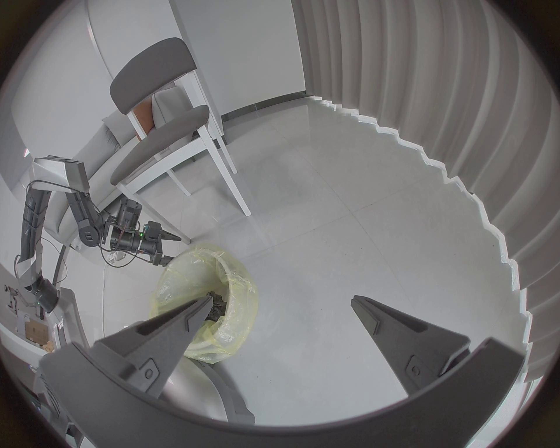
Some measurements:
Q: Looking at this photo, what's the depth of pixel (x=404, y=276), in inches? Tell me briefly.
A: Pixel (x=404, y=276) sits 16.3 in from the camera.
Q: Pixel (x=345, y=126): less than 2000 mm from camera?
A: Yes
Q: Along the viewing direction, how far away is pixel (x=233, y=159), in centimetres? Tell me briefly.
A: Seen from the camera, pixel (x=233, y=159) lies at a depth of 101.2 cm.
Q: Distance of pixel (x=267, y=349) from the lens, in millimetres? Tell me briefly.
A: From the viewpoint of this photo, pixel (x=267, y=349) is 388 mm away.
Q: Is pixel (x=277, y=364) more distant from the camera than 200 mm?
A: Yes
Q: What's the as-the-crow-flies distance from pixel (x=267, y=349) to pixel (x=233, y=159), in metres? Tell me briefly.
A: A string stretched from pixel (x=267, y=349) to pixel (x=233, y=159) would measure 1.094 m.
